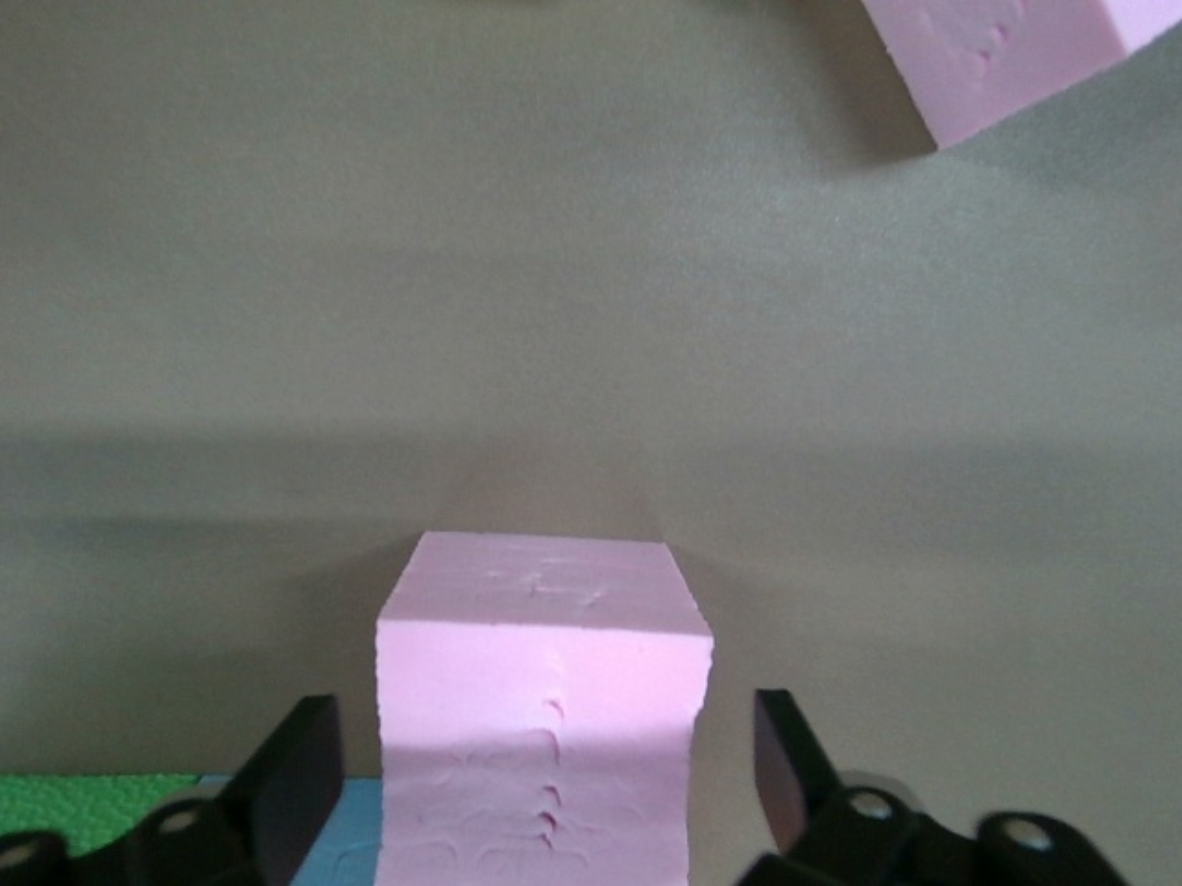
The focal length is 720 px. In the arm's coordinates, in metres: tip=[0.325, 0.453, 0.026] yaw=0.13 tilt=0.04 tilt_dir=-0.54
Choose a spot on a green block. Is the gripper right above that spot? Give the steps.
Green block: pixel (93, 785)
Spot straight below the gripper: (548, 705)
Gap right in the image ≈ -0.123 m
Gap up in the image ≈ -0.033 m
Image right, in the arm's axes = (cos(yaw), sin(yaw)) = (cos(0.13), sin(0.13)) = (0.992, 0.130)
Image up, in the arm's axes = (-sin(yaw), cos(yaw)) = (-0.130, 0.992)
Move = gap right · image right + gap up · image up = -0.123 · (0.992, 0.130) + (-0.033) · (-0.130, 0.992) = (-0.118, -0.049) m
Goal = tip + move = (0.325, 0.453) + (-0.118, -0.049) = (0.207, 0.404) m
Distance to move = √((-0.118)² + (-0.049)²) = 0.128 m
Lined up (within 0.02 m)? 0.128 ≥ 0.02, so no
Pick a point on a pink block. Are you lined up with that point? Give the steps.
Pink block: pixel (547, 709)
Spot straight below the gripper: (548, 705)
Gap right in the image ≈ 0.001 m
Gap up in the image ≈ 0.017 m
Image right, in the arm's axes = (cos(yaw), sin(yaw)) = (cos(0.13), sin(0.13)) = (0.992, 0.130)
Image up, in the arm's axes = (-sin(yaw), cos(yaw)) = (-0.130, 0.992)
Move = gap right · image right + gap up · image up = 0.001 · (0.992, 0.130) + 0.017 · (-0.130, 0.992) = (-0.001, 0.017) m
Goal = tip + move = (0.325, 0.453) + (-0.001, 0.017) = (0.324, 0.470) m
Distance to move = √((-0.001)² + 0.017²) = 0.017 m
Lined up (within 0.02 m)? 0.017 < 0.02, so yes
